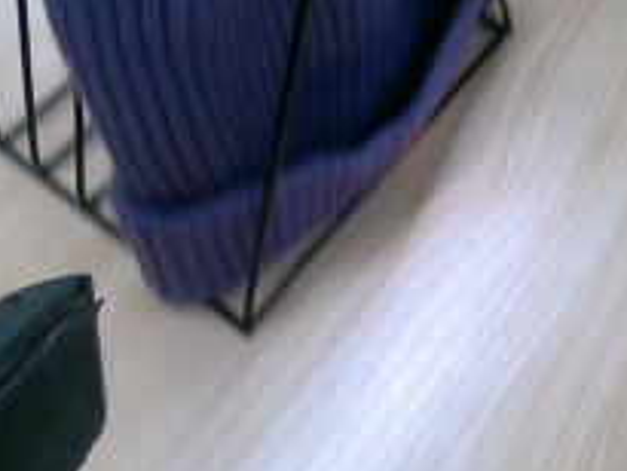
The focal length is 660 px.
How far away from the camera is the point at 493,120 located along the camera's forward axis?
0.291m

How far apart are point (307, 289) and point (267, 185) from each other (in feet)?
0.191

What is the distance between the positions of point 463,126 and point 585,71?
0.211 feet

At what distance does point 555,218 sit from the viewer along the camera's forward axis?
0.263 m

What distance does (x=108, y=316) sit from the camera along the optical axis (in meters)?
0.260

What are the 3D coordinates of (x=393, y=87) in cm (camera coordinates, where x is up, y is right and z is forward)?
(5.8, 3.1, 26.0)

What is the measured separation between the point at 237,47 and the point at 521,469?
0.161m

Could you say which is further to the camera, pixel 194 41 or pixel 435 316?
pixel 435 316

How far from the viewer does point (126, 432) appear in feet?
0.771

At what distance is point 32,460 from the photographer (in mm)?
76

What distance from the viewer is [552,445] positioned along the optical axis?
8.61 inches

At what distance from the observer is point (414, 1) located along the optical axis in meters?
0.254

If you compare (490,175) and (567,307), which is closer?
(567,307)

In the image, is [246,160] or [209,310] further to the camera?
[209,310]

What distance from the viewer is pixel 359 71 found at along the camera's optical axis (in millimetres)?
238

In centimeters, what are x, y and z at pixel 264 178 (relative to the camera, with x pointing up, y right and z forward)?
(1.8, -1.6, 22.0)

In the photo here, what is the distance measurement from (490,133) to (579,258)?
0.069m
